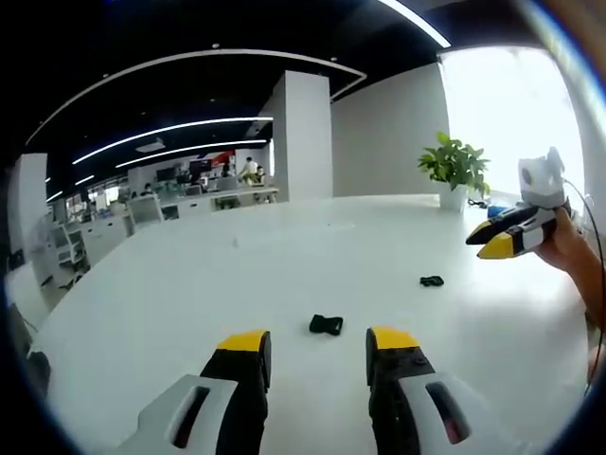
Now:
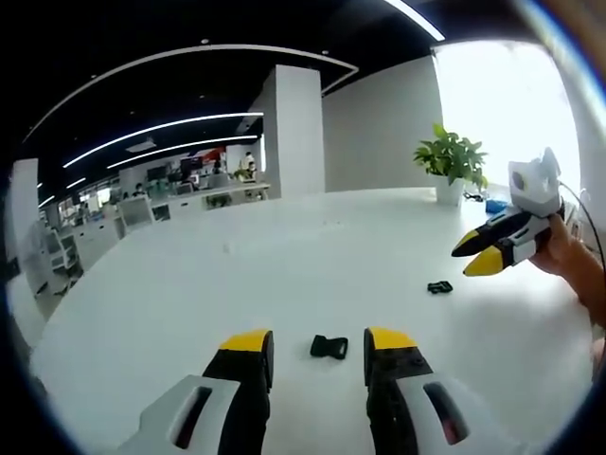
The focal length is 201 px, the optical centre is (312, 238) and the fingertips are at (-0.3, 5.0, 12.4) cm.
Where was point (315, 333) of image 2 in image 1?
[314, 313]
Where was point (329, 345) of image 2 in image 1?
[326, 323]
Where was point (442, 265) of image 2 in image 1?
[445, 262]
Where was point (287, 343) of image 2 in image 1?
[289, 322]
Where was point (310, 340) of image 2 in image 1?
[309, 319]
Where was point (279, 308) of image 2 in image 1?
[282, 302]
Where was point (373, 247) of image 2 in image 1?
[374, 246]
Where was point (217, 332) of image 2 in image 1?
[221, 328]
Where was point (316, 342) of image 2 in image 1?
[315, 321]
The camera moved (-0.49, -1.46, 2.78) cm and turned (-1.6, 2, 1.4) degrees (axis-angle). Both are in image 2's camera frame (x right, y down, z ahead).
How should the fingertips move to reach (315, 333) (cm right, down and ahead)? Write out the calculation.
Match in image 1: (314, 313)
Lens distortion: too large to triangulate
Depth: about 17.0 cm
Right of the camera: about 0.3 cm
Down from the camera: about 8.8 cm
Offset = (right, down, depth) - fingertips = (0.3, 8.8, 17.0) - (-0.3, 5.0, 12.4) = (0.6, 3.8, 4.6) cm
Would closing now pinch that exact spot? no
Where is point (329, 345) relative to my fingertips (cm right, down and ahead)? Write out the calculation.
Match in image 1: (326, 323)
Lens distortion: too large to triangulate
Depth: about 15.0 cm
Right of the camera: about 1.4 cm
Down from the camera: about 8.9 cm
Offset = (right, down, depth) - fingertips = (1.4, 8.9, 15.0) - (-0.3, 5.0, 12.4) = (1.7, 3.9, 2.6) cm
Would closing now pinch that exact spot? no
